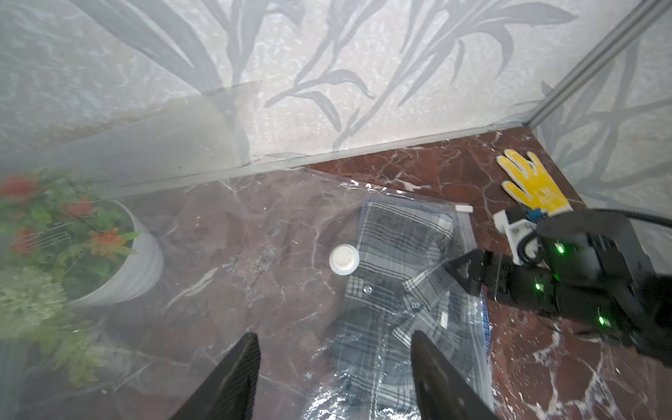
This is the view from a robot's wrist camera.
Question: What's nearer the camera in this picture, the spot at [443, 247] or the spot at [279, 338]? Use a full sentence.
Answer: Of the two, the spot at [443, 247] and the spot at [279, 338], the one nearest the camera is the spot at [279, 338].

Question: Determine whether the spot at [596, 407] or the spot at [567, 265] is closer to the camera. Use a full sentence.
Answer: Depth-wise, of the spot at [596, 407] and the spot at [567, 265], the nearer is the spot at [567, 265].

Question: Can you tell how far the spot at [510, 128] is from the camera? Use a full sentence.
Answer: The spot at [510, 128] is at a depth of 668 mm.

Question: Distance from camera to the spot at [354, 337]: does it exceed 510 mm? (Y/N)
Answer: N

Question: what depth is the spot at [465, 357] at
Use a full sentence.
Answer: The spot at [465, 357] sits 403 mm from the camera.

